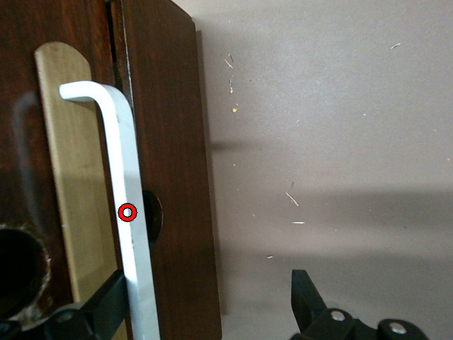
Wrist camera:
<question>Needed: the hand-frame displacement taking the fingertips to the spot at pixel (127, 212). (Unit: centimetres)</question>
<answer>3.8 centimeters left, then 4.6 centimeters up, then 2.9 centimeters back</answer>
